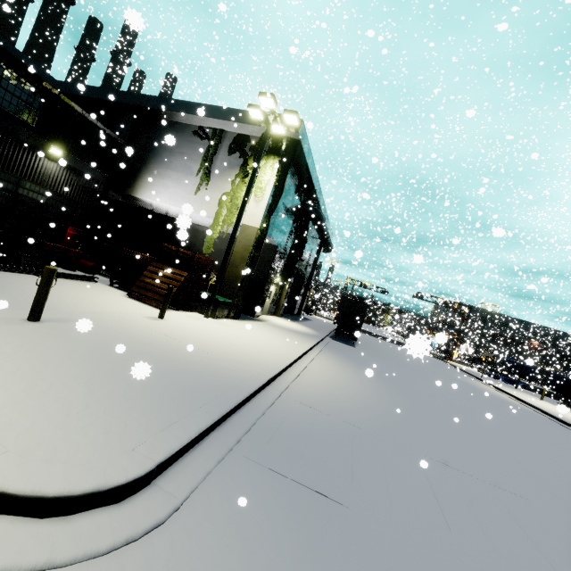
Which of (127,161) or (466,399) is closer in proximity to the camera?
(466,399)

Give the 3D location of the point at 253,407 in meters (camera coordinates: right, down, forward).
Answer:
(-0.63, 2.42, 5.68)

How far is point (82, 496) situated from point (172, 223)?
68.5ft

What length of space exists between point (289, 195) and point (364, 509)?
17.8 m

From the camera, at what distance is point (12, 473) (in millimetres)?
2400

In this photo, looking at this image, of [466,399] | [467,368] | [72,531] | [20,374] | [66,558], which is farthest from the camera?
[467,368]

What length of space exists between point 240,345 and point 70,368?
557 cm

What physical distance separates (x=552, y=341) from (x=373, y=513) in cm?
9975

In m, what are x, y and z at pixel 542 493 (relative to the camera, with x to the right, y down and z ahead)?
(5.63, 4.57, 6.27)

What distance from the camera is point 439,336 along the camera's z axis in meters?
3.51

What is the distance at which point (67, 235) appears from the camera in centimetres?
1455

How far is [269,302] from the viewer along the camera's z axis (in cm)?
2255

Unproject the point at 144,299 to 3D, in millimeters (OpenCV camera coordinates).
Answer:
(-6048, 591, 12211)

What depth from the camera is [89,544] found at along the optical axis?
7.36ft

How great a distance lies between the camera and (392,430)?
7129mm

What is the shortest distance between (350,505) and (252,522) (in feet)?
4.91

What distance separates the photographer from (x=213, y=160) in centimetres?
1630

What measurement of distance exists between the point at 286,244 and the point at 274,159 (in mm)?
8064

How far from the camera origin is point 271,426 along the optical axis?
527cm

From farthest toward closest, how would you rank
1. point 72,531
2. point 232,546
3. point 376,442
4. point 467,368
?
point 467,368 > point 376,442 > point 232,546 > point 72,531

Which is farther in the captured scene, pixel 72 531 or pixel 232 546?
pixel 232 546

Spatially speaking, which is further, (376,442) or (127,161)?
(127,161)

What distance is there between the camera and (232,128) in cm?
1588
